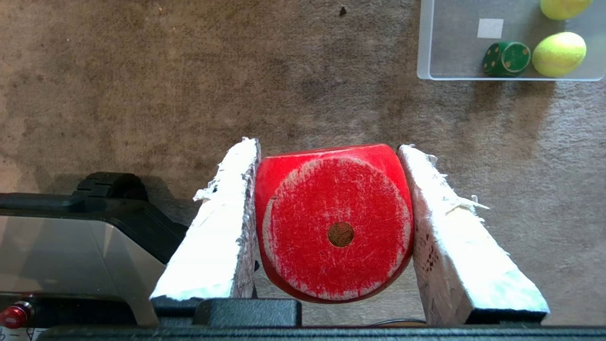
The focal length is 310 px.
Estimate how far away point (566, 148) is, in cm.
55.0
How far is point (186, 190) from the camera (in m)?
0.573
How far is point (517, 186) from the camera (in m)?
0.564
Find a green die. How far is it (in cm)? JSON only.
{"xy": [505, 62], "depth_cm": 47.0}
